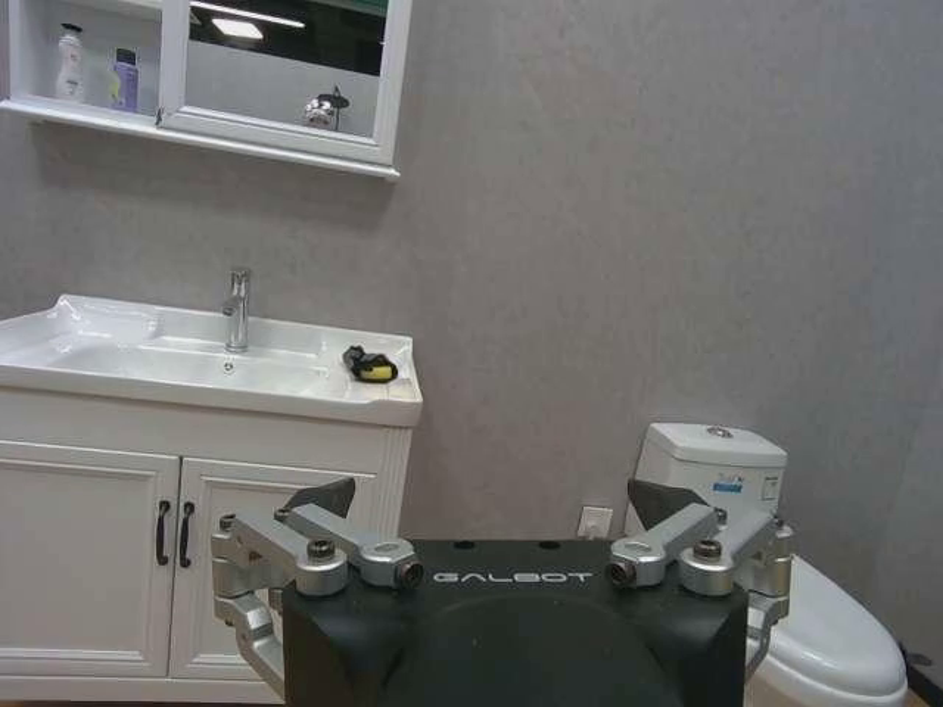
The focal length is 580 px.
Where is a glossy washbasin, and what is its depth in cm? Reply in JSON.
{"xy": [90, 345], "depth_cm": 119.5}
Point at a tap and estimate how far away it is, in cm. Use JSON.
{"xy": [237, 305], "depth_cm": 128.9}
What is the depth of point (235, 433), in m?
0.966
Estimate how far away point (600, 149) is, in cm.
140.7
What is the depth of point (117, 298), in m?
1.333
